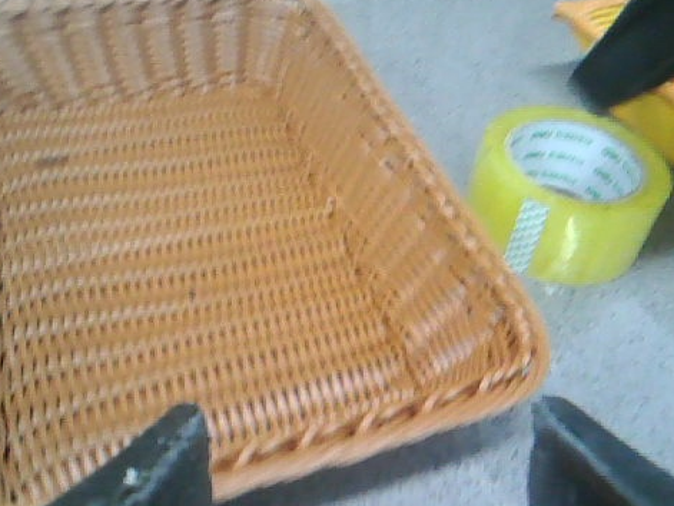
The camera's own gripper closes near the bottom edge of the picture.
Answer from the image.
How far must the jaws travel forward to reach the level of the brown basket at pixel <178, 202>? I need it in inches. Around 11.1 in to go.
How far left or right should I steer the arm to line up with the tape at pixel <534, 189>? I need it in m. I'd say 0.093 m to the right.
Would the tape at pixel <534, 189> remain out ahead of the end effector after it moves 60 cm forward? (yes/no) no
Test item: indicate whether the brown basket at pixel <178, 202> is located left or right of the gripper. That's left.
